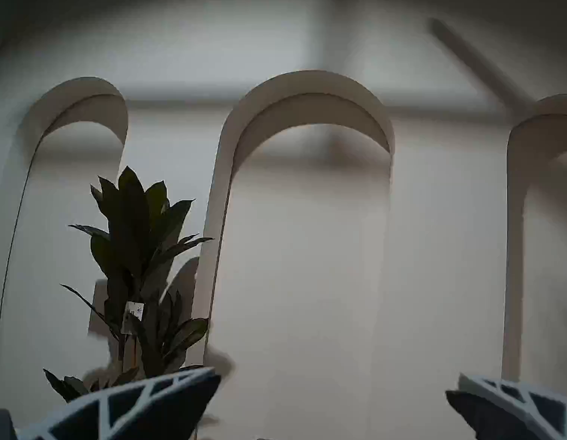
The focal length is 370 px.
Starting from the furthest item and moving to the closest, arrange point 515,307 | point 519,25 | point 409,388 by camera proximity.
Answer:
point 519,25
point 515,307
point 409,388

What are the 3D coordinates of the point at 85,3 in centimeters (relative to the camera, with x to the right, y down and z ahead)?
(-125.0, -136.1, 225.4)

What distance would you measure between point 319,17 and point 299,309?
4.755 feet

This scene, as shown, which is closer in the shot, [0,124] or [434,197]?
[434,197]

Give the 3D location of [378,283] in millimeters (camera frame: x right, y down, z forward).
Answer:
(422, 281, 1607)

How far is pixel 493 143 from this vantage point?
4.926ft

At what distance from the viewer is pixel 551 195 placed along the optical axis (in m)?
1.57

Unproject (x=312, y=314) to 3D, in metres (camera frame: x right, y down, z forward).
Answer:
(0.123, 0.425, 1.634)

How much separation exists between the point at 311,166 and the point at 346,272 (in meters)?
0.56

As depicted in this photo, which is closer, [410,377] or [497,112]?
[410,377]

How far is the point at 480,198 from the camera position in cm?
144.4

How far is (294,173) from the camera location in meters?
1.85

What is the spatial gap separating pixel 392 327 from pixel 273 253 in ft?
2.21

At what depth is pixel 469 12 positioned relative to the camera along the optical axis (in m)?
1.72

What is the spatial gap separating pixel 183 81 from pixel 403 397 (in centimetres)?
177.7

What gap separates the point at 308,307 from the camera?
164.6 centimetres

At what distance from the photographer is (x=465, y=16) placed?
1716 millimetres

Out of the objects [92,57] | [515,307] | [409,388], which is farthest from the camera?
[92,57]

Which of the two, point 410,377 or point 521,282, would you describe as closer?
point 410,377

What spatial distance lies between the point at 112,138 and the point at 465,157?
184.4 centimetres

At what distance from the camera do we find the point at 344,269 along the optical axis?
5.445 feet

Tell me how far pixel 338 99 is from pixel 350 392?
144.1 centimetres

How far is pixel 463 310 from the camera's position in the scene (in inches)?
52.44
